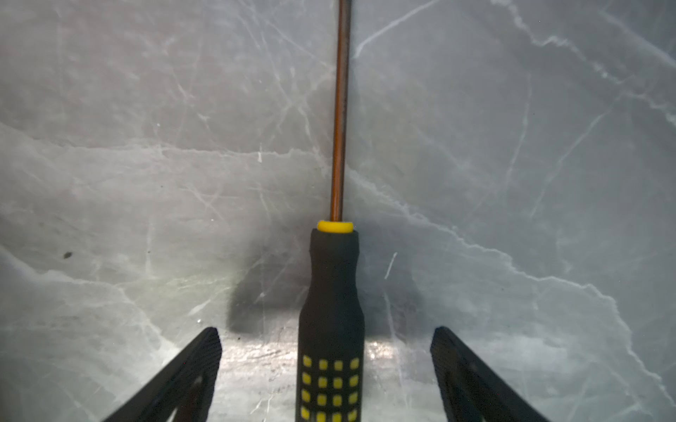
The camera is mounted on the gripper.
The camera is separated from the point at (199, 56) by 9.7 centimeters.
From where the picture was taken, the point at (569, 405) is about 11.0 centimeters away.
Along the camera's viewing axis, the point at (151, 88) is 9.8 centimeters out.
